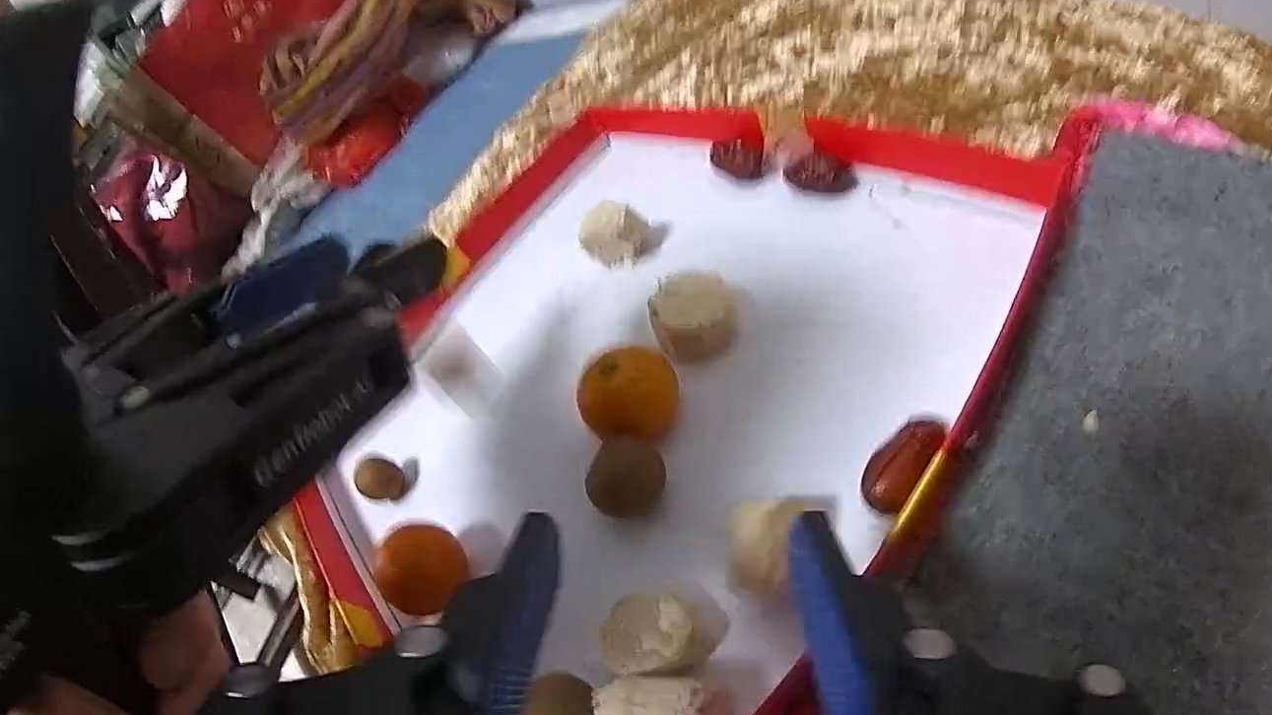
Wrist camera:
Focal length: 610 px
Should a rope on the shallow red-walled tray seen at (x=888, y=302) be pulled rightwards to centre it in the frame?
no
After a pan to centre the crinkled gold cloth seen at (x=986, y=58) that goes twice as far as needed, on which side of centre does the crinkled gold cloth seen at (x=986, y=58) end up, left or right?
left
